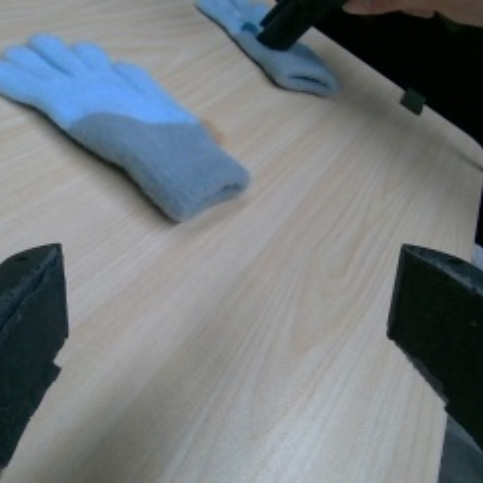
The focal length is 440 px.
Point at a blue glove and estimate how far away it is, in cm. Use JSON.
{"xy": [101, 97], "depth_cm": 21.0}
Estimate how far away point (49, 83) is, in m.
0.204
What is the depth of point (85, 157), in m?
0.195
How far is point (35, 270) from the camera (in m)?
0.081
